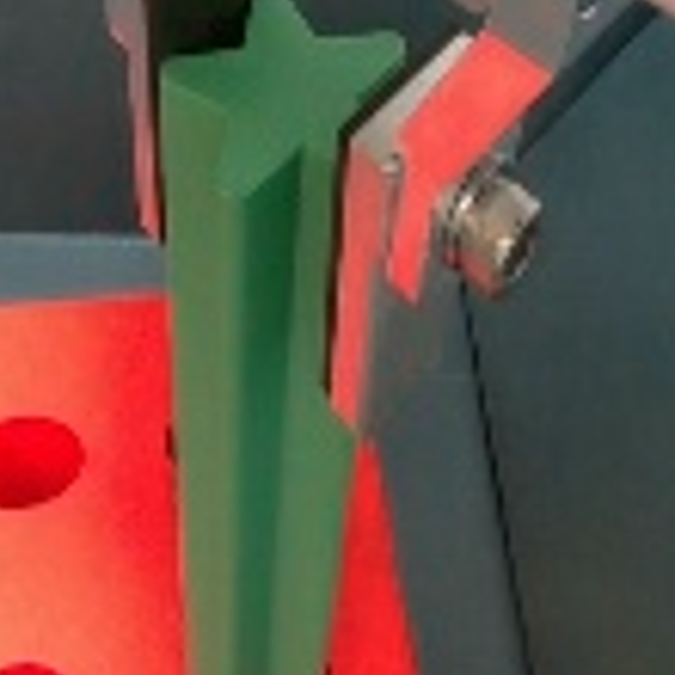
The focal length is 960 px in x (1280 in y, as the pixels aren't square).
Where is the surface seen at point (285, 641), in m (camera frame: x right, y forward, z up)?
(-0.012, 0.207, -0.050)

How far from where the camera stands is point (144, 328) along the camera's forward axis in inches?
12.30

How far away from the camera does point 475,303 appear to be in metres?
0.40

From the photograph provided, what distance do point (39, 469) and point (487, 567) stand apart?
158 mm

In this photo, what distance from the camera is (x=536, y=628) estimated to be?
322 millimetres

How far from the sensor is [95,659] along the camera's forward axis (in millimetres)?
253

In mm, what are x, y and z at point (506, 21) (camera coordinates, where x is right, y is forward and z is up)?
(18, 111, 26)

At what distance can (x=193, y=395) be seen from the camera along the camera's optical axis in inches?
6.49

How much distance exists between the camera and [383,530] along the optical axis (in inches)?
11.28

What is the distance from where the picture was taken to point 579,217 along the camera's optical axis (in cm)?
37.3

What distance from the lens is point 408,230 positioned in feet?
0.40

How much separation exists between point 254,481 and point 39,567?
0.12 meters

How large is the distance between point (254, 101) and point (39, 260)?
10.61 inches

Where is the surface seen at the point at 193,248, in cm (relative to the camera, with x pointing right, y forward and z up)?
(-2.3, 14.8, 1.0)

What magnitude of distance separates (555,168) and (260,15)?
0.26 m

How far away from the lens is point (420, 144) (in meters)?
0.12
